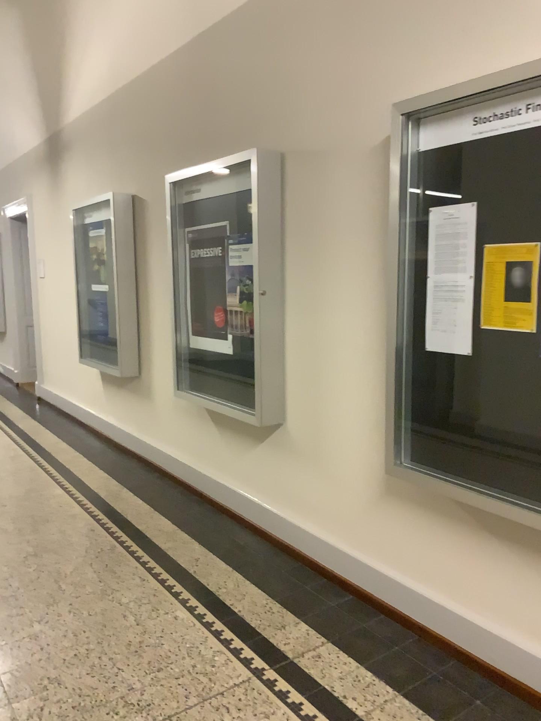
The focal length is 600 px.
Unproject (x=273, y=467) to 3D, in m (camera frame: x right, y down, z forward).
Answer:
(0.02, 0.67, 3.49)

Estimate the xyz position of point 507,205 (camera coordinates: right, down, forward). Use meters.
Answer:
(0.81, -0.50, 2.04)

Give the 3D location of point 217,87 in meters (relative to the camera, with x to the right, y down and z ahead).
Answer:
(-0.32, -1.62, 3.68)

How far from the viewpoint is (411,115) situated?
2.30 m

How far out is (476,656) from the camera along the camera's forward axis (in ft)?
7.77

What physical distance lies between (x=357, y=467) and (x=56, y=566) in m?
1.71

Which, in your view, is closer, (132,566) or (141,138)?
(132,566)

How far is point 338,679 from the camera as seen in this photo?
2322mm

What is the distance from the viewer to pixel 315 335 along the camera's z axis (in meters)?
3.10

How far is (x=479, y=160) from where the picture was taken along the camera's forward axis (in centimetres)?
212

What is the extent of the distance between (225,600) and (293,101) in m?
2.49

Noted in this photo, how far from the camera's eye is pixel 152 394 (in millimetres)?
4766

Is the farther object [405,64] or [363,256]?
[363,256]

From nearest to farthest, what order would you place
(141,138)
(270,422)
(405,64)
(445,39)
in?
(445,39) → (405,64) → (270,422) → (141,138)

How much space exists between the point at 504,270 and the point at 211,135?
7.65ft

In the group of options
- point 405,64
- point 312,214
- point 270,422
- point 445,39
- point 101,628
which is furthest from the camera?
point 270,422

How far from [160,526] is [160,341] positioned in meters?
1.47

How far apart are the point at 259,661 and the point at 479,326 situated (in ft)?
5.20

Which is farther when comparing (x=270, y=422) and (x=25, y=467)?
(x=25, y=467)

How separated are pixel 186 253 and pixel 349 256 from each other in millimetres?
1575

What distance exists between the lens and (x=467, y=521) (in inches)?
93.6

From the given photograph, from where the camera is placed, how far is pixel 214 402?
384cm

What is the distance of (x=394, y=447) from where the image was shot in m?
2.64
